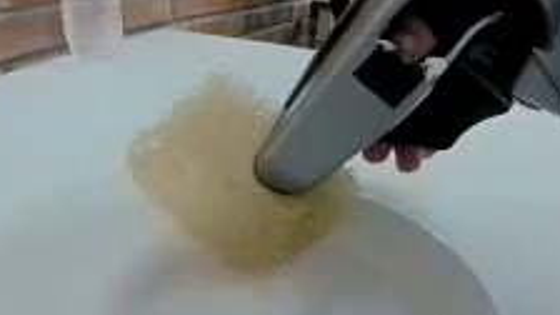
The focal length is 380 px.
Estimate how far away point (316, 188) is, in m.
0.166
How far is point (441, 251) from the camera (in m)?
0.172
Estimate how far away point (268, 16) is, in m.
0.968
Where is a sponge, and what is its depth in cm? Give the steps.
Pixel: (188, 161)
Opposite edges: (169, 115), (314, 242)
Span in pixels = √((314 - 169)² + (242 - 115)²) = 193 px
Actual span ≈ 8.4 cm
Depth = focal length · actual span / span in pixels = 380 · 8.4 / 193 = 16.5 cm
